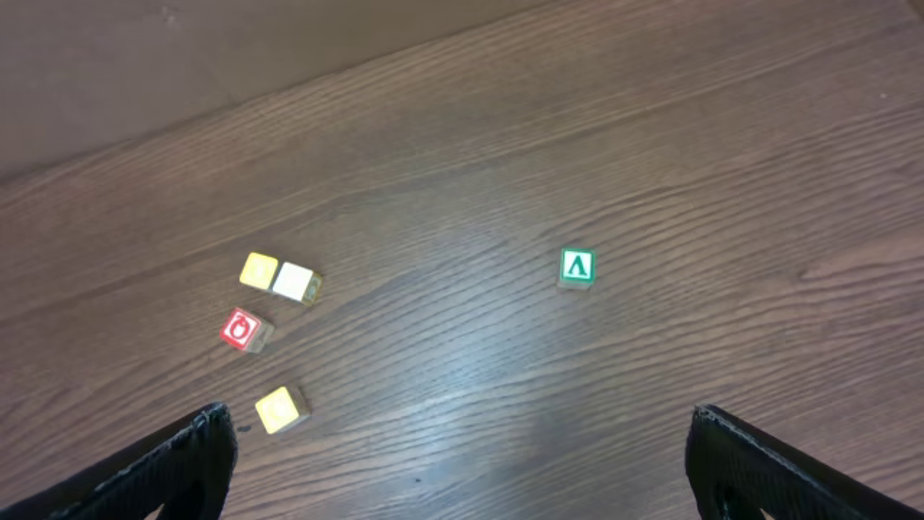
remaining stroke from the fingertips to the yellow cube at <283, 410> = 236 millimeters
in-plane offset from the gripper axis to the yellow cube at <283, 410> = left: 151 millimeters, then down: 214 millimeters
